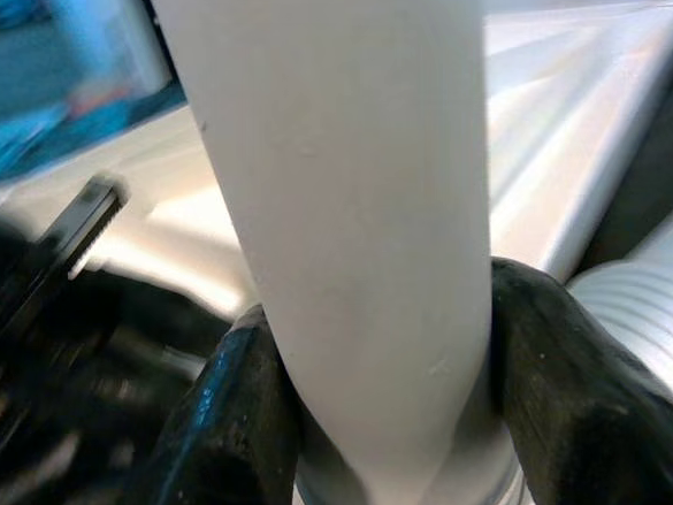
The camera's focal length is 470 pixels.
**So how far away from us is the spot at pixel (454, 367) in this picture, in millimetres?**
67

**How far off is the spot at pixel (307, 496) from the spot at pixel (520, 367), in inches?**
1.8

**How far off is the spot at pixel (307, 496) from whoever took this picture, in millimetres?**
84

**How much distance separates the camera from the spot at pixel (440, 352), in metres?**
0.064

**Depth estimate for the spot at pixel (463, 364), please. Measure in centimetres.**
6.7

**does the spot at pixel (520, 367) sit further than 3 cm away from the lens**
yep

